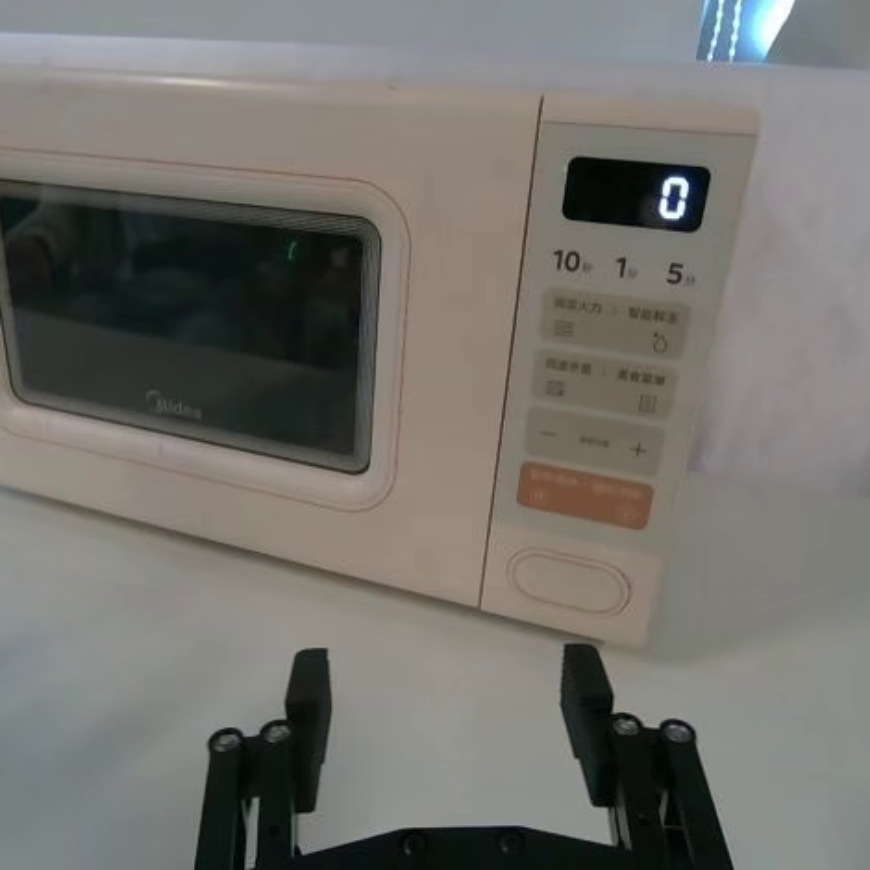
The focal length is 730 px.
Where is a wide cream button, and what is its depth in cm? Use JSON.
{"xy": [569, 580], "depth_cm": 34.2}
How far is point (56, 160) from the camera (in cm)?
35.2
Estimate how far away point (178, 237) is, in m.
0.350
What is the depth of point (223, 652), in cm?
34.1
